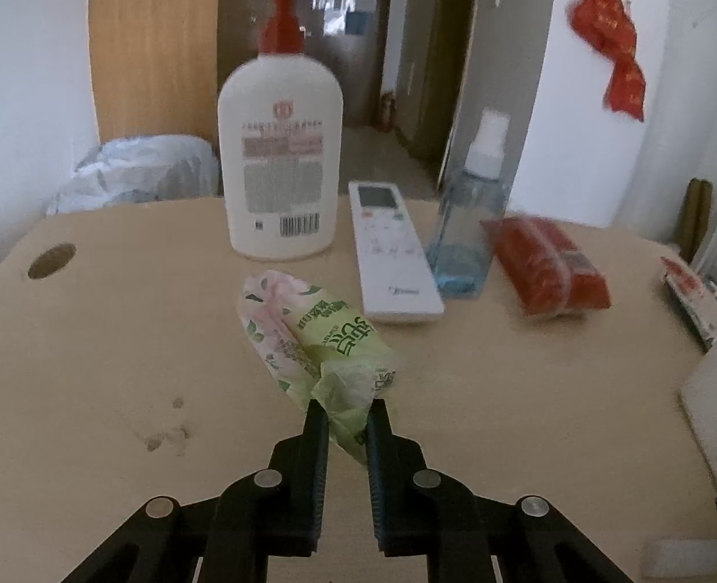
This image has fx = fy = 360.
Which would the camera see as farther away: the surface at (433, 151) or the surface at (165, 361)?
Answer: The surface at (433, 151)
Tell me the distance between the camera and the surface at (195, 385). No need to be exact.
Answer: 17 cm
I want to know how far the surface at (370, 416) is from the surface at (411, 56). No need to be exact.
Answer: 343 cm
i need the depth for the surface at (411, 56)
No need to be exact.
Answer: 270 cm
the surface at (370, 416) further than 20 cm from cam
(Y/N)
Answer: N
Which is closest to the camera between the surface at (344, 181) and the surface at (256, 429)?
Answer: The surface at (256, 429)
